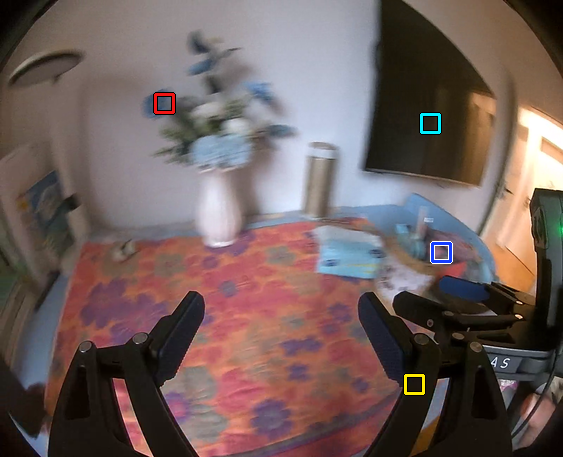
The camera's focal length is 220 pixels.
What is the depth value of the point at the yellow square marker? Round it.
0.04 metres

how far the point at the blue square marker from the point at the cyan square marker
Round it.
0.45 metres

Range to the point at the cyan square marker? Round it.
0.46 metres

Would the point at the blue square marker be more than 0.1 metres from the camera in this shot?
Yes

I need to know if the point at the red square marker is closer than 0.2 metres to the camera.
No

